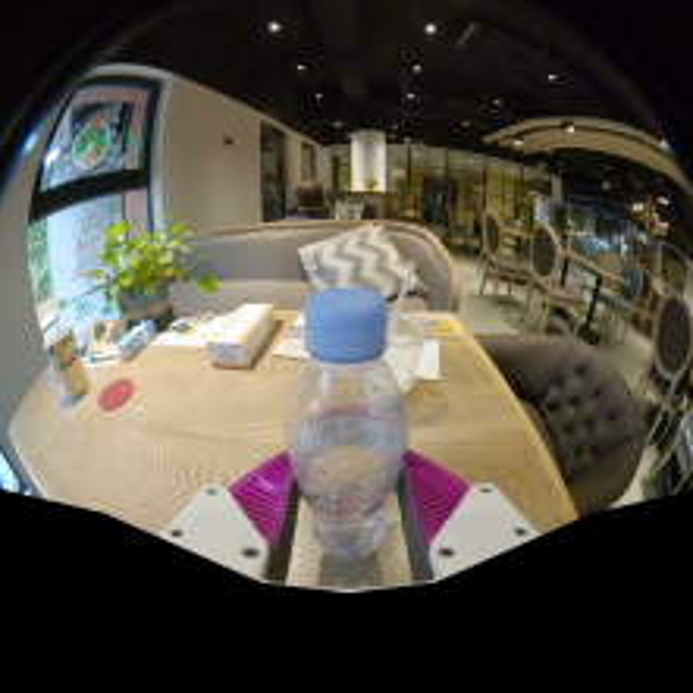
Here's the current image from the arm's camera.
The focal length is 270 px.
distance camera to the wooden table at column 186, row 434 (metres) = 0.3
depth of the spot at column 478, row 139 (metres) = 4.1
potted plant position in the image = column 139, row 271
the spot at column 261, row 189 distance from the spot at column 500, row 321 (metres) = 3.5
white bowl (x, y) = white bowl not found
